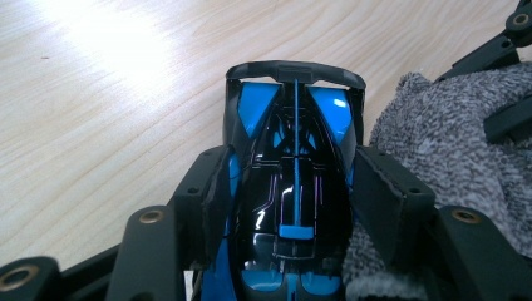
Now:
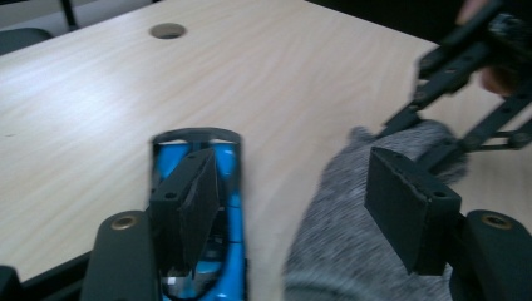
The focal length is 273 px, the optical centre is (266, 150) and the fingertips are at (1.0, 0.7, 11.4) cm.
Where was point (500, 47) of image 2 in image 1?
out of view
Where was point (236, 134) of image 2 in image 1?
[354, 75]
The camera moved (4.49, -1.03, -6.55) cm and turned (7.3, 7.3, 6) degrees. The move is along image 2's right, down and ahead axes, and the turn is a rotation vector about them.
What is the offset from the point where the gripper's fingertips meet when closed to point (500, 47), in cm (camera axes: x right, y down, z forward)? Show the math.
Same point in image 1: out of view, so can't triangulate
Depth ≈ 16.7 cm
Right of the camera = (x − centre x) × depth ÷ focal length = (500 − 266) × 16.7 ÷ 273 = 14.3 cm
Down from the camera = (y − centre y) × depth ÷ focal length = (47 − 150) × 16.7 ÷ 273 = -6.3 cm
Offset = (right, down, depth) − fingertips = (14.3, -6.3, 16.7) − (1.0, 0.7, 11.4) = (13.3, -7.0, 5.3) cm
Between the fingers? no
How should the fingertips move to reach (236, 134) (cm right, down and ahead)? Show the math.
Same point in image 1: (354, 75)
Lens distortion: small
Without the rotation = (354, 75) rotated by (-7.3, -7.3, -6) degrees = (309, 107)
Parallax in x = 309 − 236 = 73 px
Pixels from centre = 309 − 266 = 43 px
Depth = (focal length × move right − pixels from centre × move ahead) ÷ parallax = (273 × 4.49 − 43 × (-6.55)) ÷ 73 = (1225.77 − (-281.65)) ÷ 73 = 1507.42 ÷ 73 = 20.6 cm
Right of the camera = (x − centre x) × depth ÷ focal length = (236 − 266) × 20.6 ÷ 273 = -2.3 cm
Down from the camera = (y − centre y) × depth ÷ focal length = (134 − 150) × 20.6 ÷ 273 = -1.2 cm
Offset = (right, down, depth) − fingertips = (-2.3, -1.2, 20.6) − (1.0, 0.7, 11.4) = (-3.3, -1.9, 9.2) cm
Between the fingers? no
